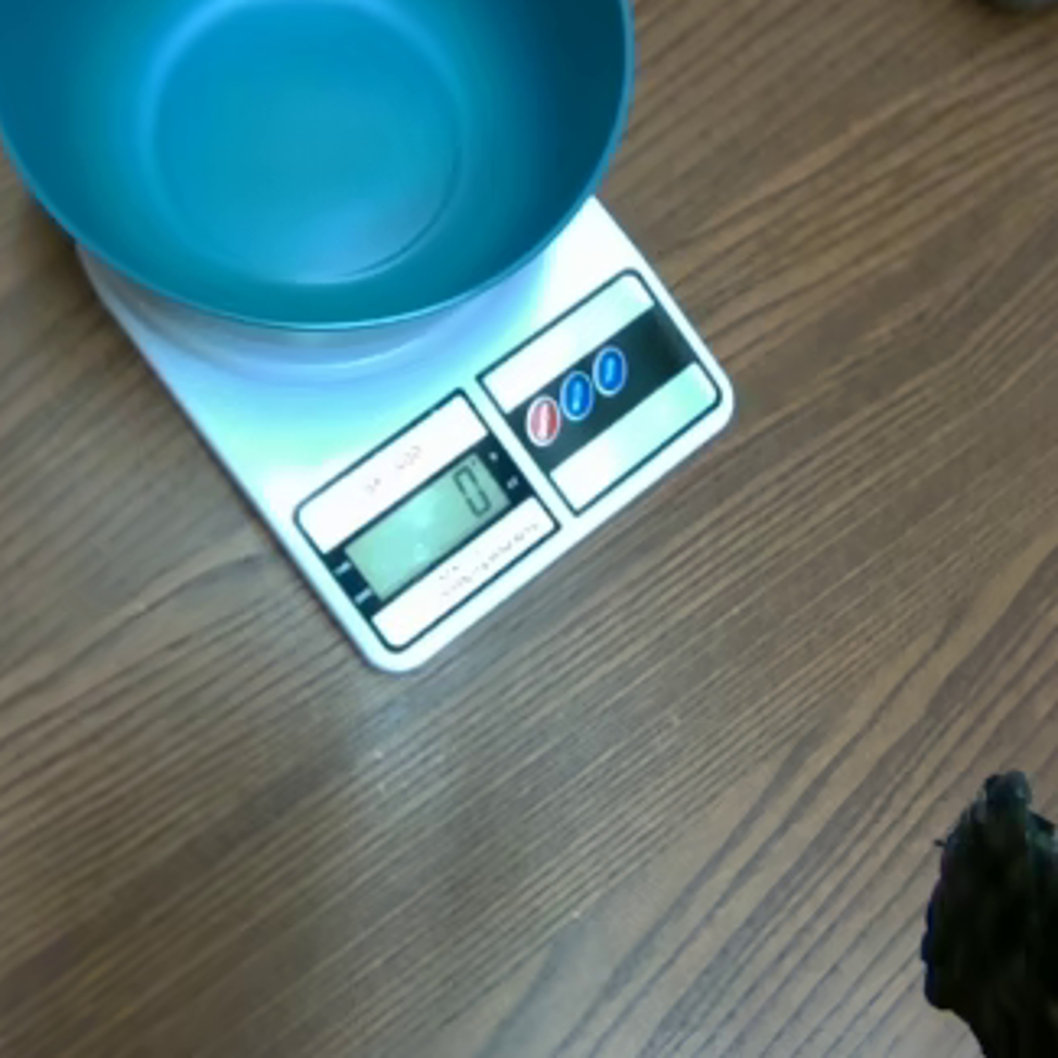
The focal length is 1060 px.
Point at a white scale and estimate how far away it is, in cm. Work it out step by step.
Position in the image: (434, 444)
Edges: (234, 475), (600, 208)
Apparent span = sqrt((600 - 234)^2 + (475 - 208)^2) = 453 px
Real span ≈ 14.9 cm
Distance = focal length * real span / apparent span = 1060 * 14.9 / 453 = 34.9 cm
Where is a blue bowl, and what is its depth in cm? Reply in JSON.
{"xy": [304, 69], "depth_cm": 32.8}
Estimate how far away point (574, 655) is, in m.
0.346
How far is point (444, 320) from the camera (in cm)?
33.5
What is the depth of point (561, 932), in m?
0.328
